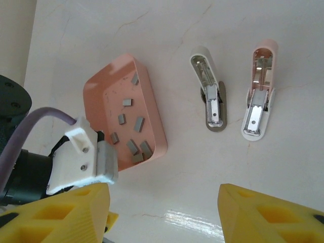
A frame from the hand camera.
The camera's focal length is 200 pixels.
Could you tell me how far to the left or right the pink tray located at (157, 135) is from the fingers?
0.3 inches left

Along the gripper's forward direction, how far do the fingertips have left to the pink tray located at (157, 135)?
approx. 7.2 inches

